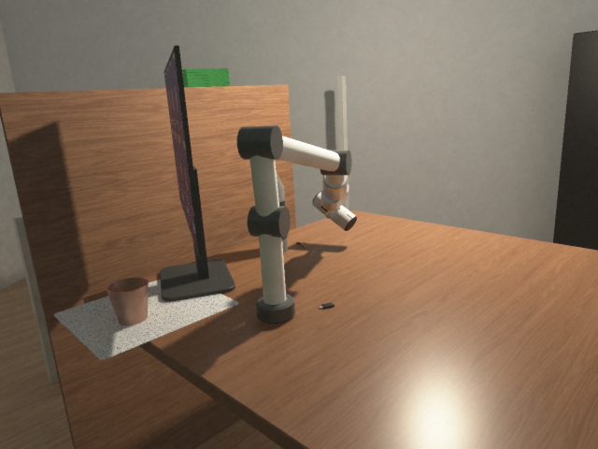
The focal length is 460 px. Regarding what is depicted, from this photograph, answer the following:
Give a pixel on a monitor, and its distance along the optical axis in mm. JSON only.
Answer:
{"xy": [187, 275], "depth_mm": 1158}

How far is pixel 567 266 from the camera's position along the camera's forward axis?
1110mm

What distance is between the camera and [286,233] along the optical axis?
88.7 centimetres

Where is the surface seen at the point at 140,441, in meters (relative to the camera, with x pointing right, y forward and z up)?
(-0.563, 1.630, -0.772)

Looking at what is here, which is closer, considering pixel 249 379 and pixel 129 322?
pixel 249 379

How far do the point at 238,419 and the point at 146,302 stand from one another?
47.92 inches

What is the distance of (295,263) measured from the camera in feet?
4.042

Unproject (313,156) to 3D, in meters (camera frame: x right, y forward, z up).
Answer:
(0.031, 0.967, 0.143)

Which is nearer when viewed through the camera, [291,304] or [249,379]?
[249,379]

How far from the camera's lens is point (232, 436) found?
1867 mm

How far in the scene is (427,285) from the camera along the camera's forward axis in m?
1.044

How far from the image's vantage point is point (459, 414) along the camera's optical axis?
0.625m

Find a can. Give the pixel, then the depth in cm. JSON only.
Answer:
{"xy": [337, 214], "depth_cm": 131.0}

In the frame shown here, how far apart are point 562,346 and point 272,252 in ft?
1.734

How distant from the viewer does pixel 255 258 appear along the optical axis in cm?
128.6

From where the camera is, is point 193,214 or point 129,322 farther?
point 129,322

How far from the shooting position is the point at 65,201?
1.330m

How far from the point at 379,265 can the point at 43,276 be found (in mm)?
953

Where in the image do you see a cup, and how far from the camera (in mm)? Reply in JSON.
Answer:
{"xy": [129, 301], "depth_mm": 910}

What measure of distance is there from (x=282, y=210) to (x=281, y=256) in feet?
0.308
